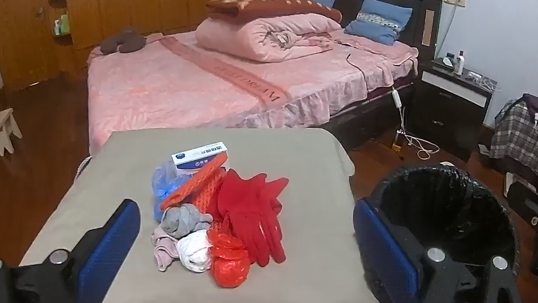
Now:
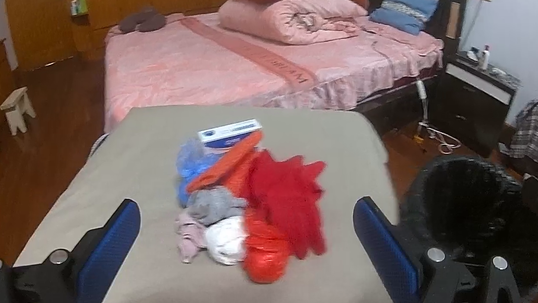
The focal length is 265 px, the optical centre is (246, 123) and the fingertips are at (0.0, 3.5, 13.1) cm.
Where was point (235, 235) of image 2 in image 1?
[202, 246]
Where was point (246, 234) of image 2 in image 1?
[210, 245]
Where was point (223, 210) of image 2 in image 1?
[191, 225]
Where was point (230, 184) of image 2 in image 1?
[198, 202]
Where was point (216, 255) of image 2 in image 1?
[186, 264]
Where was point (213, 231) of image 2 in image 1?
[183, 243]
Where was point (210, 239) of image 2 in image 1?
[181, 250]
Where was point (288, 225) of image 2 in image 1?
[250, 237]
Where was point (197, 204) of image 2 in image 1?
[168, 220]
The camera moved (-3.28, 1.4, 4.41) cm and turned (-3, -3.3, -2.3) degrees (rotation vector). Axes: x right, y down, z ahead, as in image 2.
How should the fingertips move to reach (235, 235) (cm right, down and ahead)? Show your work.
In image 1: (202, 246)
Lens distortion: too large to triangulate
Depth by eye ≈ 27.6 cm
Right of the camera ≈ -1.2 cm
Down from the camera ≈ 12.3 cm
Offset = (right, down, depth) - fingertips = (-1.2, 12.3, 27.6) - (0.0, 3.5, 13.1) = (-1.2, 8.8, 14.5) cm
Between the fingers? no
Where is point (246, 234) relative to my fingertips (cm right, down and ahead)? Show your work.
In image 1: (210, 245)
Lens distortion: too large to triangulate
Depth by eye ≈ 27.8 cm
Right of the camera ≈ -0.1 cm
Down from the camera ≈ 12.3 cm
Offset = (right, down, depth) - fingertips = (-0.1, 12.3, 27.8) - (0.0, 3.5, 13.1) = (-0.1, 8.8, 14.7) cm
Between the fingers? no
